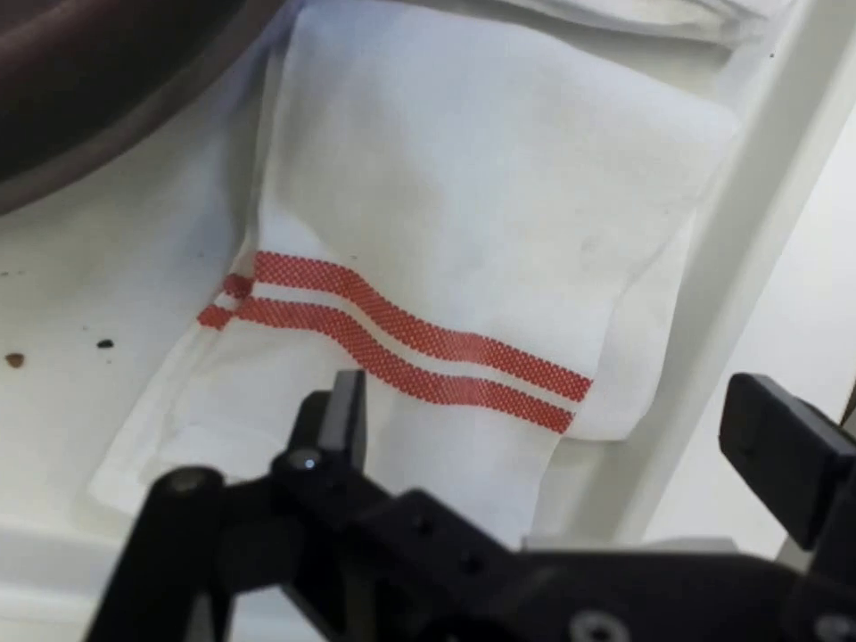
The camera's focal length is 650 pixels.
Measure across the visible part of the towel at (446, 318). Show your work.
True span ≈ 15.7 cm
Opposite edges: (245, 236), (647, 401)
Span in pixels = √((647 − 245)² + (401 − 236)²) = 435 px
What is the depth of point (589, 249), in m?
0.22
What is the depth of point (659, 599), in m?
0.09
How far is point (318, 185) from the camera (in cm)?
20.2
